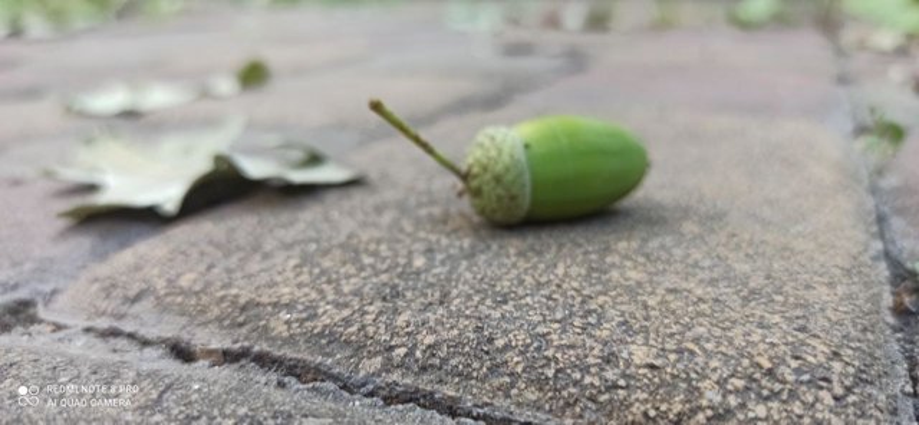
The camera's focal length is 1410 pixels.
| the acorn stem seen at 415,137 z-depth (meters) | 0.240 |
| the acorn cap seen at 498,175 z distance from camera (meters) | 0.243 |
| the point at 800,362 range from camera (meters) | 0.191 |
| estimated depth of the green acorn seen at 543,165 (meters) | 0.244 |
| which nearer the point at 481,158 vs the point at 180,359 | point at 180,359 |
